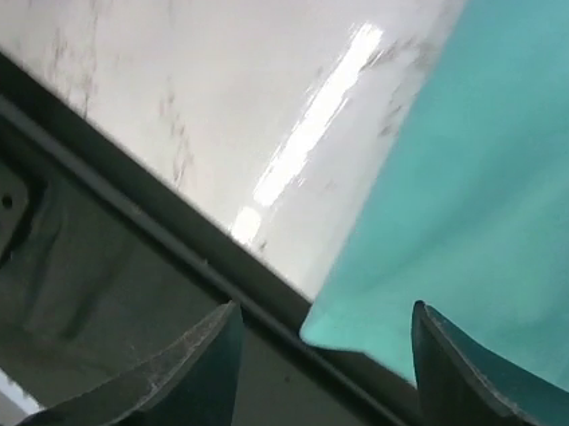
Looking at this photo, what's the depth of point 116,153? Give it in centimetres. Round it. Close to 25 centimetres.
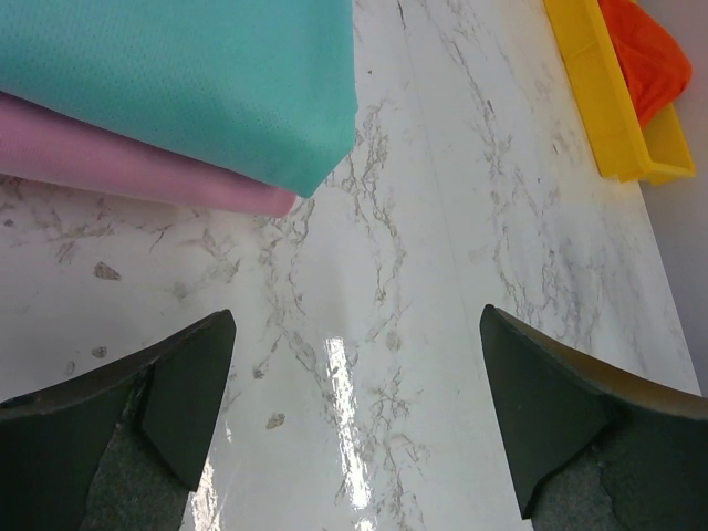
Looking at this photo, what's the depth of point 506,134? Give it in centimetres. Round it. Close to 44 centimetres.
